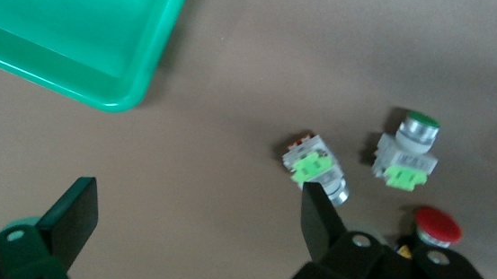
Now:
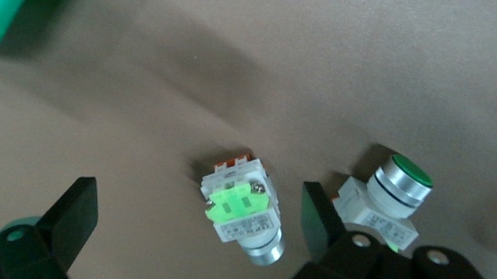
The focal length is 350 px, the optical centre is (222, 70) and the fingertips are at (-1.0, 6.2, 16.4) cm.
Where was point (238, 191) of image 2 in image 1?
[310, 158]
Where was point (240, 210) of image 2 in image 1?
[314, 171]
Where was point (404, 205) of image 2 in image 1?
[423, 144]
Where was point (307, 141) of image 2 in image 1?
[348, 115]
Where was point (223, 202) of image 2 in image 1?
[301, 168]
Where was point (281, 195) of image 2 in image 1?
[338, 156]
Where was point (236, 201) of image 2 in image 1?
[310, 165]
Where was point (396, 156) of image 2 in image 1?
[411, 113]
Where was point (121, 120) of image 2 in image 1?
[221, 129]
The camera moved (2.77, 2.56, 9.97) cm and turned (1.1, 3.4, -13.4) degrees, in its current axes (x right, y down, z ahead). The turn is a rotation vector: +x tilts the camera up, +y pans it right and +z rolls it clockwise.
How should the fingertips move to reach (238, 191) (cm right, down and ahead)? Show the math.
Match in image 1: (310, 158)
Lens distortion: small
With the camera's turn undone = (310, 158) rotated by (-1.1, -3.4, 13.4) degrees = (266, 180)
Parallax in x = 266 - 238 = 28 px
Pixels from centre = 266 - 222 = 44 px
Depth = (focal length * move right - pixels from centre * move ahead) / parallax = (350 * 2.77 - 44 * 9.97) / 28 = (969.5 - 438.68) / 28 = 530.82 / 28 = 19.0 cm
Right of the camera = (x - centre x) * depth / focal length = (238 - 222) * 19.0 / 350 = 0.9 cm
Down from the camera = (y - centre y) * depth / focal length = (191 - 70) * 19.0 / 350 = 6.6 cm
Offset = (right, down, depth) - fingertips = (0.9, 6.6, 19.0) - (-1.0, 6.2, 16.4) = (1.9, 0.4, 2.6) cm
Is that point where the fingertips would close? no
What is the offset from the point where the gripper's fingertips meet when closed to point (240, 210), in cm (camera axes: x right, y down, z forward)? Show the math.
Match in image 1: (314, 171)
Lens distortion: small
With the camera's turn undone = (314, 171) rotated by (-1.1, -3.4, 13.4) degrees = (266, 193)
Parallax in x = 266 - 240 = 26 px
Pixels from centre = 266 - 222 = 44 px
Depth = (focal length * move right - pixels from centre * move ahead) / parallax = (350 * 2.77 - 44 * 9.97) / 26 = (969.5 - 438.68) / 26 = 530.82 / 26 = 20.4 cm
Right of the camera = (x - centre x) * depth / focal length = (240 - 222) * 20.4 / 350 = 1.0 cm
Down from the camera = (y - centre y) * depth / focal length = (210 - 70) * 20.4 / 350 = 8.2 cm
Offset = (right, down, depth) - fingertips = (1.0, 8.2, 20.4) - (-1.0, 6.2, 16.4) = (2.0, 2.0, 4.0) cm
Is that point where the fingertips would close? no
